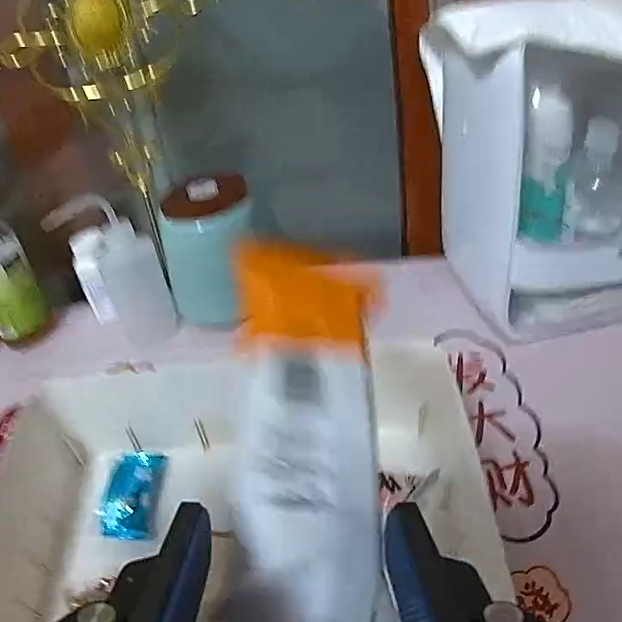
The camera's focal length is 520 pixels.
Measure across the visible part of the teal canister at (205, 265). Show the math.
Real span ≈ 14.9 cm
Endpoints: (205, 176), (205, 325)
Apparent span = 325 - 176 = 149 px
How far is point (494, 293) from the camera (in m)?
0.424
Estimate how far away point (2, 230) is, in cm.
48.7
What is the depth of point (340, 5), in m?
0.415
